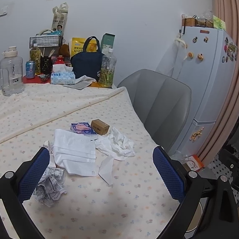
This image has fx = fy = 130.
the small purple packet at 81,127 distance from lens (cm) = 35
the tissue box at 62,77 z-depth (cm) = 62
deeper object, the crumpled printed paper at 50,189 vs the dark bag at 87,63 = dark bag
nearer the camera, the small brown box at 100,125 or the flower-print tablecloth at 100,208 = flower-print tablecloth
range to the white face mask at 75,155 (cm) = 24
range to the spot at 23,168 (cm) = 6
